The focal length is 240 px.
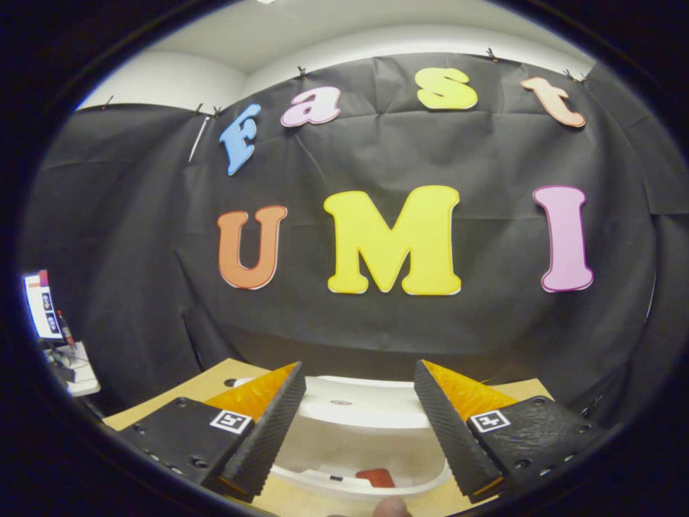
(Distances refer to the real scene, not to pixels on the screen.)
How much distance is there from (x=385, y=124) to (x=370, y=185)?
0.758 ft

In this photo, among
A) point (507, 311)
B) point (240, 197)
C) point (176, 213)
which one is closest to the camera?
point (507, 311)

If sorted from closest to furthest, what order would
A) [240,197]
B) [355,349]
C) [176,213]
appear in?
[355,349]
[240,197]
[176,213]

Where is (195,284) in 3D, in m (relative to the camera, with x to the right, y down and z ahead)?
(-0.642, 0.118, 0.825)

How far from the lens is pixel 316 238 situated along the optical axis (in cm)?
63.7

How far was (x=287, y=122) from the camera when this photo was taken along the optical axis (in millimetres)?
684

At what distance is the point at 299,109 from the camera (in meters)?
0.666

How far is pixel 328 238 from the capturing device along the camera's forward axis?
623mm

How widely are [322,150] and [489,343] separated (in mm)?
776

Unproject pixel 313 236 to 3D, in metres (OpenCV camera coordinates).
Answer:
(-0.089, -0.070, 0.640)

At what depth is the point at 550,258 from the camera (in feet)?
1.242

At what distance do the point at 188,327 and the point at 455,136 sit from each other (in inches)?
52.75

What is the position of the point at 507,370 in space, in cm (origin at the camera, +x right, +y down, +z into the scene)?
(45.5, 35.8, 45.1)

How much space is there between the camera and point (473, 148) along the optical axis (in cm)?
46.6

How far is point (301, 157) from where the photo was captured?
0.657 m

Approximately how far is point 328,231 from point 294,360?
482 mm

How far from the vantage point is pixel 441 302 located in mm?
514

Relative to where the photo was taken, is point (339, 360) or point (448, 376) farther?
point (339, 360)

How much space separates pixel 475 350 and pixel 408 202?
46.6 cm

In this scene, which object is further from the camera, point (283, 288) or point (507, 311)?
point (283, 288)

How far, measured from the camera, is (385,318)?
56.9 centimetres

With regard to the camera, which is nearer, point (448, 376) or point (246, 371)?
point (448, 376)

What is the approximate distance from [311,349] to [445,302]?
424 millimetres
